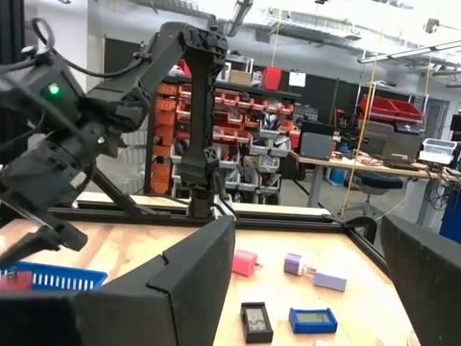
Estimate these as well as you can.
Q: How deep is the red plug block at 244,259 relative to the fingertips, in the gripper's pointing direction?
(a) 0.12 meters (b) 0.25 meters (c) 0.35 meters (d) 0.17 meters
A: c
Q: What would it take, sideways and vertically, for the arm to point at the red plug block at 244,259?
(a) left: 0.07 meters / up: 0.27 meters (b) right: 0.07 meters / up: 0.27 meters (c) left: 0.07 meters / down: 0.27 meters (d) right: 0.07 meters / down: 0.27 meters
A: c
